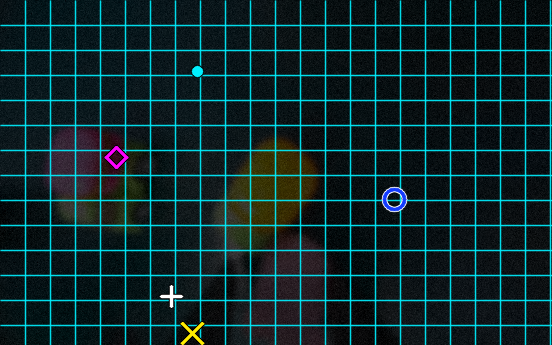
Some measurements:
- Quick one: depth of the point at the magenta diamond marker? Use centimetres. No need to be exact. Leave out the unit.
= 9
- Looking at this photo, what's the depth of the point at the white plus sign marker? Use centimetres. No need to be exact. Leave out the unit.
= 11
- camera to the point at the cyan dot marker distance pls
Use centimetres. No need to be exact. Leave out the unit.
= 11
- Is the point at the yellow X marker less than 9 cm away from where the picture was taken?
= yes
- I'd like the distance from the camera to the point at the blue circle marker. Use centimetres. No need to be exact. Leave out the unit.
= 9
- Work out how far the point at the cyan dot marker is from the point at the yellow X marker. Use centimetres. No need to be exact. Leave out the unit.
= 11
